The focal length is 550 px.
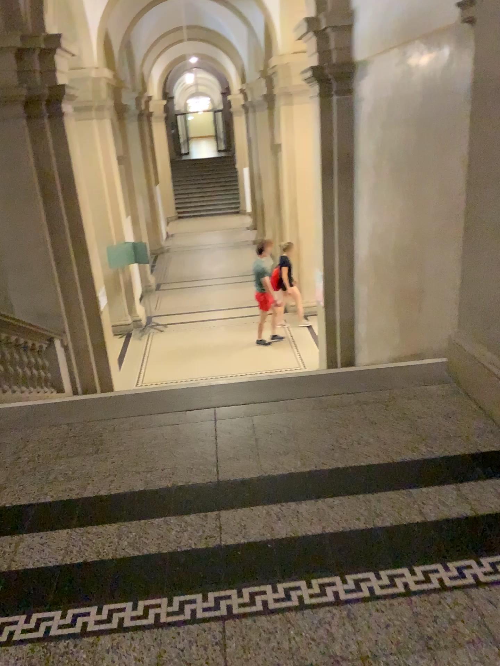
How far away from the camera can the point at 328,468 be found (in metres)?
2.53

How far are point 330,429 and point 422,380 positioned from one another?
753 millimetres

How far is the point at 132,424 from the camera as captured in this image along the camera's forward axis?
3.05 metres

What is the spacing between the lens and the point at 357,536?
2.10 meters

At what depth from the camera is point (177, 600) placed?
73.8 inches

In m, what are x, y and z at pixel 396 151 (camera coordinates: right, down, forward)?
(1.19, -1.41, 4.48)

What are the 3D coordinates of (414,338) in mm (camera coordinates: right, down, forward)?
(1417, 107, 4758)

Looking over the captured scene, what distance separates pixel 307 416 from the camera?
9.81ft

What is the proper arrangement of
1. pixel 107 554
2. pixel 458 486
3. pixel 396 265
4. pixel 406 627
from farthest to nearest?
pixel 396 265
pixel 458 486
pixel 107 554
pixel 406 627

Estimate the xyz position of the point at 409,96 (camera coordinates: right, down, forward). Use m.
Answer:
(1.21, -1.74, 4.21)

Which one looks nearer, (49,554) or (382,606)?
(382,606)

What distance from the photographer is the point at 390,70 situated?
4.46 m

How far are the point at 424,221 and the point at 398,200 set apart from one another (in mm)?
321

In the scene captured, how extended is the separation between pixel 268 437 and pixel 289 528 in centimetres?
70

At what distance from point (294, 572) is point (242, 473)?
654mm

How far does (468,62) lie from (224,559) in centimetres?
341

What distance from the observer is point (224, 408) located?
3.13 metres

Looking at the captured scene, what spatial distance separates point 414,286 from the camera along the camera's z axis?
4633 mm

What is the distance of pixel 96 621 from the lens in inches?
71.3

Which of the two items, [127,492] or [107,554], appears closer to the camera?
[107,554]

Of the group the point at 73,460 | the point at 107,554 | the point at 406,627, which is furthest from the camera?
the point at 73,460

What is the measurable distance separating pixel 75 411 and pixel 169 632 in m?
1.68

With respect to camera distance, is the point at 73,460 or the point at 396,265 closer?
the point at 73,460
